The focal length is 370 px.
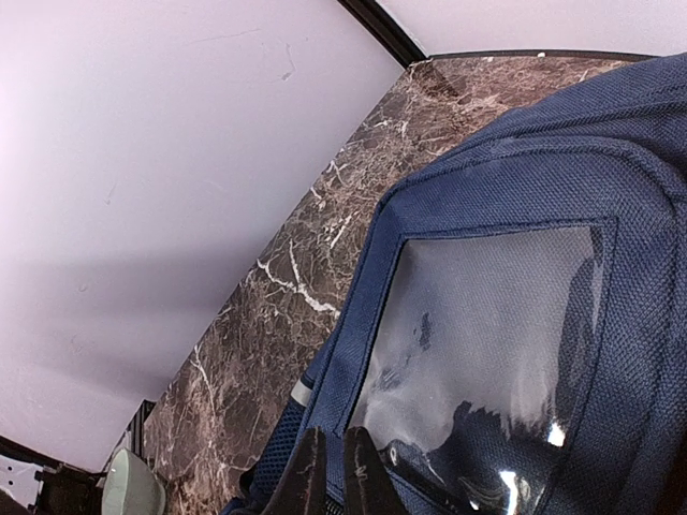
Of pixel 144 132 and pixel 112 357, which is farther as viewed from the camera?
pixel 112 357

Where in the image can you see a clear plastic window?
(483, 343)

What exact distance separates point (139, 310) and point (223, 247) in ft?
0.551

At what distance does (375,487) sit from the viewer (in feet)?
0.212

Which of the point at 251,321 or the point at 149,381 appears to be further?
the point at 149,381

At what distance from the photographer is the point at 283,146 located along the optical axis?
19.51 inches

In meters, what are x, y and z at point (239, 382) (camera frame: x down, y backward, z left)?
(0.131, -0.364, 0.099)

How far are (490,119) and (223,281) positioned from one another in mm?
421

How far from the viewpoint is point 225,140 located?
18.26 inches

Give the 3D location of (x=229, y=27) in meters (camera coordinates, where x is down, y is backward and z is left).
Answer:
(-0.304, -0.406, 0.138)

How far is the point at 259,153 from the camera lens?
487 millimetres

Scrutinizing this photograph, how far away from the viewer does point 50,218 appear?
405mm

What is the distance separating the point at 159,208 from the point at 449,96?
39.1cm

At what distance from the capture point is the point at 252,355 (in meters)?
0.372

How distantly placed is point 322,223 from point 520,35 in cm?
30.0

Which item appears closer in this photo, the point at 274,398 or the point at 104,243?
the point at 274,398

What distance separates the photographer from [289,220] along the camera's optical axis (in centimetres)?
47.5

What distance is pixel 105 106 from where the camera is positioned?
1.263 ft
